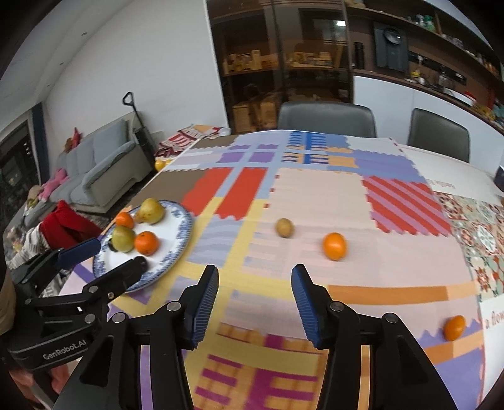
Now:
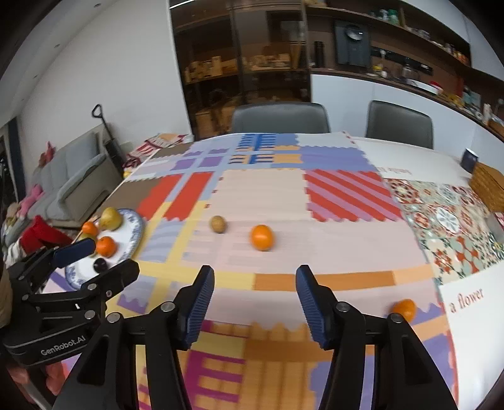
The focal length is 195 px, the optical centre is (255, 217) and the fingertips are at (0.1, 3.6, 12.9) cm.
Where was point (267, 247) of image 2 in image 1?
[340, 257]
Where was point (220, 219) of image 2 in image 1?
[288, 223]
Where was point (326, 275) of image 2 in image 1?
[393, 288]
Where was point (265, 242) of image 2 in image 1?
[338, 251]
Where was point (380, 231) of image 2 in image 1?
[435, 246]
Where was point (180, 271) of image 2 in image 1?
[243, 278]
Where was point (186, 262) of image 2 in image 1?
[250, 268]
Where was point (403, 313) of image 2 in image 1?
[456, 327]
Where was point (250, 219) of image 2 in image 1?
[317, 225]
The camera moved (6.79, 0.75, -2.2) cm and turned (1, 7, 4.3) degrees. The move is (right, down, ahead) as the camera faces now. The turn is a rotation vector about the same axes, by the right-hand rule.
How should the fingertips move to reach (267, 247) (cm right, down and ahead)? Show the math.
Match in image 1: (340, 257)
Lens distortion: too large to triangulate
Depth ≈ 26.2 cm
Right of the camera = (x − centre x) × depth ÷ focal length = (267 − 255) × 26.2 ÷ 195 = 1.6 cm
Down from the camera = (y − centre y) × depth ÷ focal length = (247 − 217) × 26.2 ÷ 195 = 4.0 cm
From the fingertips = (right, down, depth) − fingertips = (1.6, 4.0, 26.2) − (0.1, 3.6, 12.9) = (1.5, 0.4, 13.3) cm
Between the fingers? no
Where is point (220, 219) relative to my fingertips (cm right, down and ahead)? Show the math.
Match in image 1: (288, 223)
Lens distortion: small
With the camera's turn undone = (288, 223) rotated by (-1, -7, -4.3) degrees = (264, 225)
Disparity in x = 264 − 220 = 44 px
Pixels from centre = 264 − 255 = 9 px
Depth = (focal length × move right − pixels from centre × move ahead) ÷ disparity = (195 × 6.79 − 9 × (-2.2)) ÷ 44 = (1324.05 − (-19.8)) ÷ 44 = 1343.85 ÷ 44 = 30.5 cm
Right of the camera = (x − centre x) × depth ÷ focal length = (220 − 255) × 30.5 ÷ 195 = -5.5 cm
Down from the camera = (y − centre y) × depth ÷ focal length = (219 − 217) × 30.5 ÷ 195 = 0.3 cm
From the fingertips = (right, down, depth) − fingertips = (-5.5, 0.3, 30.5) − (0.1, 3.6, 12.9) = (-5.6, -3.3, 17.6) cm
Between the fingers? no
